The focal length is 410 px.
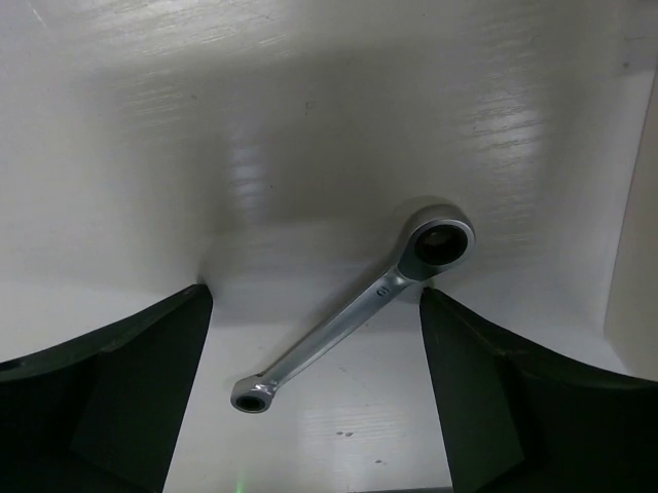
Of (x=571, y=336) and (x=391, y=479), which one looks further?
(x=391, y=479)

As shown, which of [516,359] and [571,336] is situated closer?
[516,359]

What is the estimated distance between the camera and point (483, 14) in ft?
0.29

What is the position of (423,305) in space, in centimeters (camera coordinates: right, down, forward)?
(3.3, 1.9, 14.2)

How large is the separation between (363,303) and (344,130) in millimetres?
65

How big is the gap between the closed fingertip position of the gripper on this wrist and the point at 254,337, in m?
0.03

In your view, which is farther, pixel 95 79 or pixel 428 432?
pixel 428 432

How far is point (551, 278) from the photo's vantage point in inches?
5.54

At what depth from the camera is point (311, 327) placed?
6.25 inches

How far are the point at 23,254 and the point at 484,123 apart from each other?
6.04 inches

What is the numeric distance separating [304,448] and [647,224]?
7.63 inches

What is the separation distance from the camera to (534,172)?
11.4 cm

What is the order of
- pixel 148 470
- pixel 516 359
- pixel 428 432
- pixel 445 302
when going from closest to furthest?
pixel 516 359, pixel 148 470, pixel 445 302, pixel 428 432

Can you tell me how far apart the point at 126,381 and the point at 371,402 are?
132 mm

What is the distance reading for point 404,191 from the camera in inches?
4.68

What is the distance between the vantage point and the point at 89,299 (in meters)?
0.15

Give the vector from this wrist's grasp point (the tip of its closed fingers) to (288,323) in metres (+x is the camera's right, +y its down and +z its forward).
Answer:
(-0.010, 0.012, 0.008)

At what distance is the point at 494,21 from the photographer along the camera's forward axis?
0.296 feet

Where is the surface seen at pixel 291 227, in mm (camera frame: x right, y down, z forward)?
(-12, -7, 128)

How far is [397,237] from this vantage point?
12.9cm

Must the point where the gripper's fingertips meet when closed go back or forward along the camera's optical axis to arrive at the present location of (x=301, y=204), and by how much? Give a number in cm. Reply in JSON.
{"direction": "back", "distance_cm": 2.7}

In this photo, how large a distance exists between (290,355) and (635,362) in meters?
0.15

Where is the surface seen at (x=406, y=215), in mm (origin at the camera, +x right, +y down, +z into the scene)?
(24, -11, 124)

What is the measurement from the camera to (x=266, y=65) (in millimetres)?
97

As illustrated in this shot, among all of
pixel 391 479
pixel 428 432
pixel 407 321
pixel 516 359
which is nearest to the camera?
pixel 516 359

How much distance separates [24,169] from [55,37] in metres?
0.04

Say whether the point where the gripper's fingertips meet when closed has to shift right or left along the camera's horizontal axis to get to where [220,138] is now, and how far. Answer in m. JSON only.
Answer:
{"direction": "left", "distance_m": 0.023}
